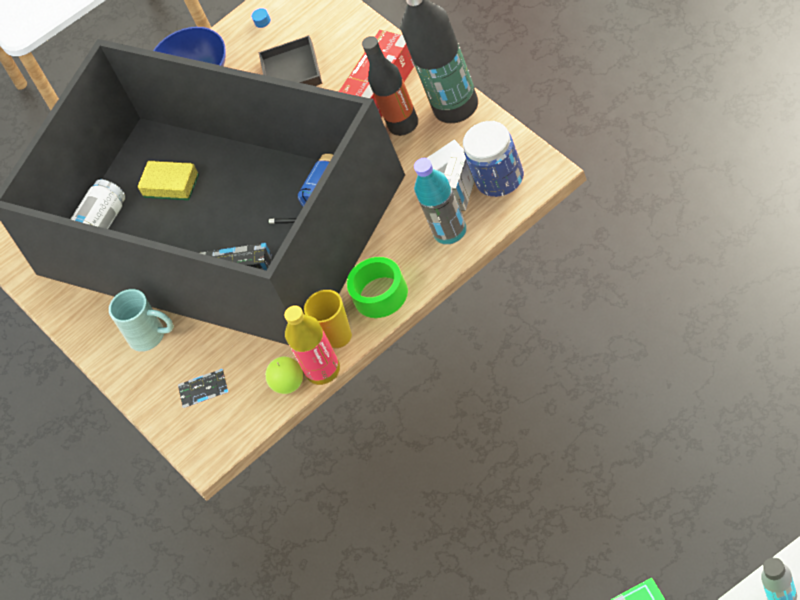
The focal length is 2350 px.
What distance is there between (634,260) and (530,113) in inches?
19.13

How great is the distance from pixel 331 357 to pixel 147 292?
1.315 ft

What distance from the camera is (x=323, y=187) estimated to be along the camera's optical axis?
4.04 meters

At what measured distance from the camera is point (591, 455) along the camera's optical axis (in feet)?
15.05

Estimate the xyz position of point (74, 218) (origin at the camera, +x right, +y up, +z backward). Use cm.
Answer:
(-60.3, 15.1, -435.0)

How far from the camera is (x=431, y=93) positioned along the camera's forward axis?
4.27 metres

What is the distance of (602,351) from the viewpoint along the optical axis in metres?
4.72

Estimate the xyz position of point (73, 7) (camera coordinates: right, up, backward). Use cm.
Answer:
(-70.0, 62.7, -502.9)

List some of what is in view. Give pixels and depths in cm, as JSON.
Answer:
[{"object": "cup", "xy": [330, 316], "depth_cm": 410.7}, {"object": "bottle", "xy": [389, 90], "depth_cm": 424.6}]

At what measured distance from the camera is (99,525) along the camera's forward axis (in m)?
4.80

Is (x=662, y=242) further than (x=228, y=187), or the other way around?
(x=662, y=242)

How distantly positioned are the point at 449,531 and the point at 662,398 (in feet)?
1.62

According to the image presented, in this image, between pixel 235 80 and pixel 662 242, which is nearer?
pixel 235 80

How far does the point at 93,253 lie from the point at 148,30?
1.51 m

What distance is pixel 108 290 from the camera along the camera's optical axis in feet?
14.09

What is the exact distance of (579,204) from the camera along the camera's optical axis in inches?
194.94

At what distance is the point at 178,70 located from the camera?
14.173 ft

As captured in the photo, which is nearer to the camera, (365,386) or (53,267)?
(53,267)
